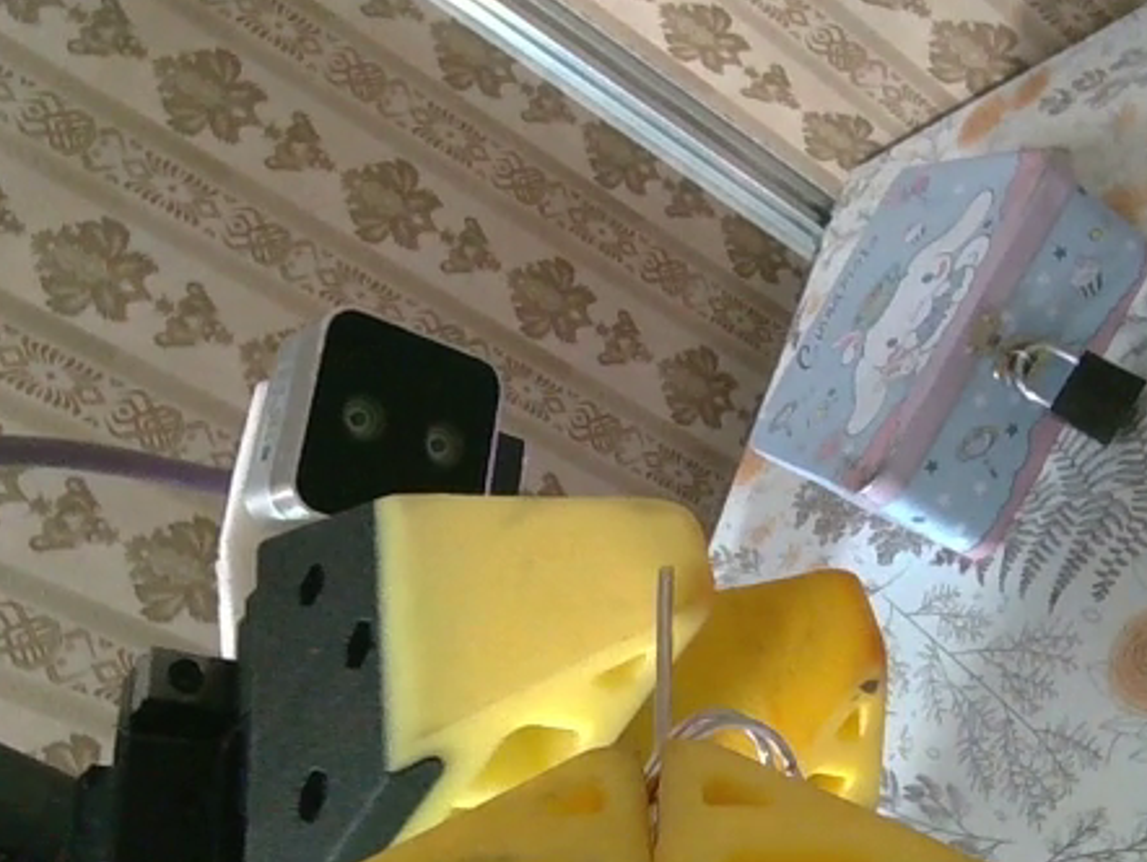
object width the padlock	30mm
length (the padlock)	60mm
